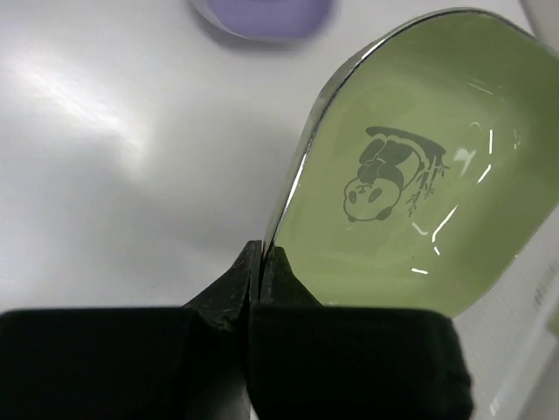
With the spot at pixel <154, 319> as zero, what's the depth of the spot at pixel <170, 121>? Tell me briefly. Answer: About 280 millimetres.
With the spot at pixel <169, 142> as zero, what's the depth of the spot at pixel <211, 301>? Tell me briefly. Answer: About -234 millimetres.
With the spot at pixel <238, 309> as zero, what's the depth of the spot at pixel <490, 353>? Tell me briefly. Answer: About 565 millimetres.
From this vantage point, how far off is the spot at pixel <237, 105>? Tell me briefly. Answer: 339 millimetres from the camera.
